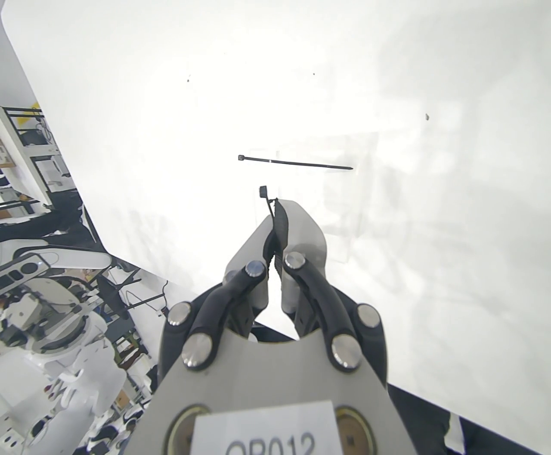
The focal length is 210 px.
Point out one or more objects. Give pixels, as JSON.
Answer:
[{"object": "loose tie", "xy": [297, 162]}]

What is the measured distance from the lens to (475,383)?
0.181m

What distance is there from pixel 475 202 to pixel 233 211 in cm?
23.6

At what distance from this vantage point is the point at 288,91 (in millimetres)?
173

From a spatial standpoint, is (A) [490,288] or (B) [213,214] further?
(B) [213,214]

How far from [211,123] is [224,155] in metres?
0.040

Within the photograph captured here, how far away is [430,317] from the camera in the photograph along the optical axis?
182 millimetres

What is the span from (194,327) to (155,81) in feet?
1.024

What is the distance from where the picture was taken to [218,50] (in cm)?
19.1

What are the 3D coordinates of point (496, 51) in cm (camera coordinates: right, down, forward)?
(12.4, -9.6, 10.9)

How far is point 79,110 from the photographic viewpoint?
1.232 feet

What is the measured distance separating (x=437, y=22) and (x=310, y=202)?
0.148m

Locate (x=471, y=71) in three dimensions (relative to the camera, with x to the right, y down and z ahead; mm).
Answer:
(117, -90, 117)

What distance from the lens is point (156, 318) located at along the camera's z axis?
114.69 inches

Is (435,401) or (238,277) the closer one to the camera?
(238,277)

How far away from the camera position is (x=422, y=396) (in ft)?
0.707

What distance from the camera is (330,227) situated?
20.1 cm

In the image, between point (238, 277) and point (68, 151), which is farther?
point (68, 151)
